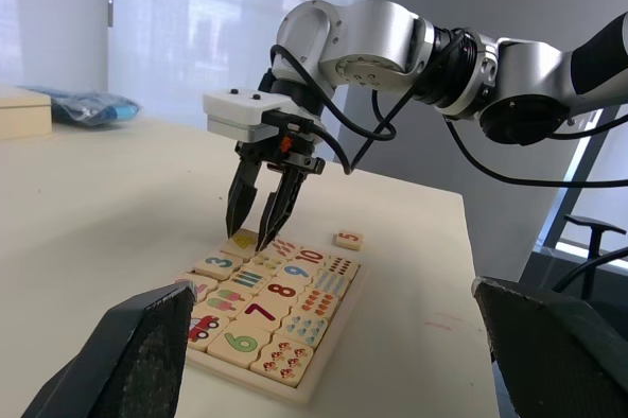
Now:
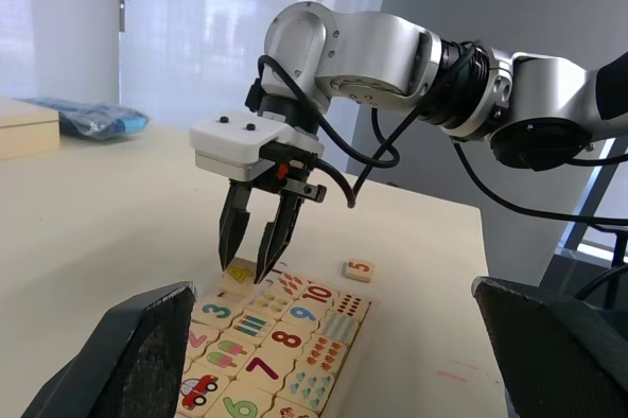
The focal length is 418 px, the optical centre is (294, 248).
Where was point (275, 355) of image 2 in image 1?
[271, 302]
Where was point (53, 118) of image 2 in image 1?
[45, 102]
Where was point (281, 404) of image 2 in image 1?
[279, 340]
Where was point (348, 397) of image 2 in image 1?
[341, 337]
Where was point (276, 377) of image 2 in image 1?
[273, 319]
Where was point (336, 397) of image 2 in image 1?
[330, 336]
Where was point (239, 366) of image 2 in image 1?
[238, 310]
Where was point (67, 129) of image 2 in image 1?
[58, 115]
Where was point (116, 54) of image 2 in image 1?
[105, 49]
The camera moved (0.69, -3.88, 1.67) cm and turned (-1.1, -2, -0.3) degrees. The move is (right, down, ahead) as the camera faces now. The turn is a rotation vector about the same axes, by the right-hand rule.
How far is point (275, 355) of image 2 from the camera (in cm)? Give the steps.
Match in image 1: (271, 302)
Lens distortion: small
With the camera's turn undone = (271, 302) rotated by (1.1, 2, 0.3) degrees = (285, 294)
Parallax in y = 294 - 355 = -61 px
Pixels from centre = 294 - 248 = 46 px
Depth = (focal length * move down - pixels from centre * move ahead) / parallax = (418 * (-3.88) - 46 * 1.67) / (-61) = (-1621.84 - 76.82) / (-61) = -1698.66 / (-61) = 27.8 cm
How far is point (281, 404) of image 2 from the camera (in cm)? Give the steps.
Match in image 1: (279, 340)
Lens distortion: small
With the camera's turn undone = (279, 340) rotated by (1.1, 2, 0.3) degrees = (293, 332)
Parallax in y = 332 - 404 = -72 px
Pixels from centre = 332 - 248 = 84 px
Depth = (focal length * move down - pixels from centre * move ahead) / parallax = (418 * (-3.88) - 84 * 1.67) / (-72) = (-1621.84 - 140.28) / (-72) = -1762.12 / (-72) = 24.5 cm
